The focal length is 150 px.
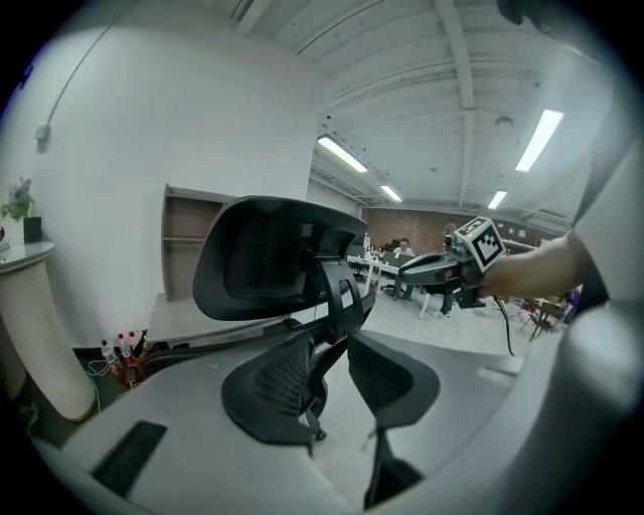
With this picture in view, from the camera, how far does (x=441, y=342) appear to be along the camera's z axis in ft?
5.461

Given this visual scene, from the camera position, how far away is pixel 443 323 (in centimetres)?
216.5

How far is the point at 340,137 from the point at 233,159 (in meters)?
2.416

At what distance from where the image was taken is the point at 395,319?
229.6 centimetres

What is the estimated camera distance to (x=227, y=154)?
0.794 meters

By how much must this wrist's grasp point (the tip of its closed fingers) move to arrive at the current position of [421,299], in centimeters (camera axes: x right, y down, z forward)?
(233.1, 96.2, 310.9)

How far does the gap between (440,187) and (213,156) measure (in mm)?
4931

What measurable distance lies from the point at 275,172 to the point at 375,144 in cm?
243.0

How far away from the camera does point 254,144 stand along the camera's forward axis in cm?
89.0

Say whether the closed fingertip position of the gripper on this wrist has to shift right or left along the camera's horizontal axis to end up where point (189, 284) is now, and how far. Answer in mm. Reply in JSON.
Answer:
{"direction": "left", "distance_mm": 841}

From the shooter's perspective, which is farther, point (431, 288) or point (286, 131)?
point (286, 131)

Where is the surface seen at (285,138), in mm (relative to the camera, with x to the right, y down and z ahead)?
(-311, -970, 1036)

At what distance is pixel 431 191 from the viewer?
12.630 feet

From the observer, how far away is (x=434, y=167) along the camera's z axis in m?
2.600

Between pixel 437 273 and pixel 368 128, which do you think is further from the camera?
pixel 368 128

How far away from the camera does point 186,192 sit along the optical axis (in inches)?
25.23

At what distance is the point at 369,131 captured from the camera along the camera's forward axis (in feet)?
6.822

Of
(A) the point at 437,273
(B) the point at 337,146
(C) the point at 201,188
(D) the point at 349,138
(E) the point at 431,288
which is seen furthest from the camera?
(D) the point at 349,138

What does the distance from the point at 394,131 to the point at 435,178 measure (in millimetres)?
1961

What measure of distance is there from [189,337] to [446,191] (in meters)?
5.567

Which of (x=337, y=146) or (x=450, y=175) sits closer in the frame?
(x=337, y=146)

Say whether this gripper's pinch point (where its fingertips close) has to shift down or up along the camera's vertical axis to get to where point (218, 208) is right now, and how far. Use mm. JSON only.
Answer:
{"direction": "up", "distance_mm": 350}

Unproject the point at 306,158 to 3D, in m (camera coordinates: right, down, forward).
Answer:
(-0.153, -0.888, 1.224)

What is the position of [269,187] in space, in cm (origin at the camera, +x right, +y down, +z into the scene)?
(-41.2, -52.9, 106.2)

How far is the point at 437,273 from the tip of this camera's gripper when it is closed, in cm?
22.2

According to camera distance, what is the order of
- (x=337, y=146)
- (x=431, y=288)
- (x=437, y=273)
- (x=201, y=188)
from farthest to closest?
(x=337, y=146) > (x=201, y=188) > (x=431, y=288) > (x=437, y=273)

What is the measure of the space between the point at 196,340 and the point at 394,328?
2342mm
